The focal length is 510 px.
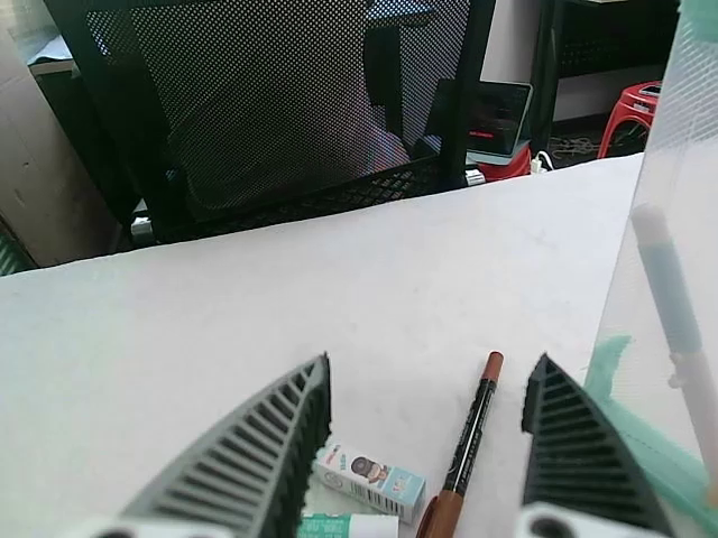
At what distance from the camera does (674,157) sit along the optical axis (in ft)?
0.597

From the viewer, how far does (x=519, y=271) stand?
1.293ft

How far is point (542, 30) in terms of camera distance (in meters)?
2.122

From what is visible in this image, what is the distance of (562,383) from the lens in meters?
0.108

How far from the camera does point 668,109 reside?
178 mm

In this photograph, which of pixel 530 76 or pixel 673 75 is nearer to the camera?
pixel 673 75

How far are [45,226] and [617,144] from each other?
2002mm

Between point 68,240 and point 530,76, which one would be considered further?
point 530,76

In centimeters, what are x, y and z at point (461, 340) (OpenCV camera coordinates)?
(6.8, 4.8, 33.9)

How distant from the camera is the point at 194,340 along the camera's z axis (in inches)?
14.47

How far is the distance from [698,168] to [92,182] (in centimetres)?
144.9

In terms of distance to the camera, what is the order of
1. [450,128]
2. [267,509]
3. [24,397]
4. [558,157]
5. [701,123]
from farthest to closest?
[558,157] → [450,128] → [24,397] → [701,123] → [267,509]

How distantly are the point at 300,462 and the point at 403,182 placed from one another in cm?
68.3

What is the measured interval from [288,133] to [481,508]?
553mm

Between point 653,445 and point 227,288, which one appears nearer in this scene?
point 653,445

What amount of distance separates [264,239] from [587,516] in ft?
1.393

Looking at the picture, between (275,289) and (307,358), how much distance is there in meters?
0.088

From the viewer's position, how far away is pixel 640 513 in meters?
0.077

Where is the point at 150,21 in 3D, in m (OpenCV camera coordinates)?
(-0.235, -0.276, 0.568)

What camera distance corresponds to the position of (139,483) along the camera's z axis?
0.274 meters

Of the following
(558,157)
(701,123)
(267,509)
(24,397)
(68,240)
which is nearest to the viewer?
(267,509)

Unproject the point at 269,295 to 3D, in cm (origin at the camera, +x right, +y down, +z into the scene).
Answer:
(-7.3, 2.1, 40.3)

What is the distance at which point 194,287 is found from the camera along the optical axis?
423mm
